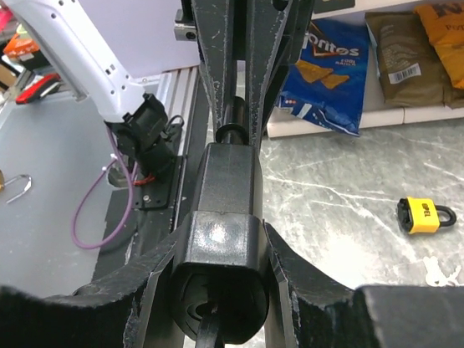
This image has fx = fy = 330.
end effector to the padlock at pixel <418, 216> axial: 17.0 cm
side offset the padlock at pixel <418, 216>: right 24.3 cm
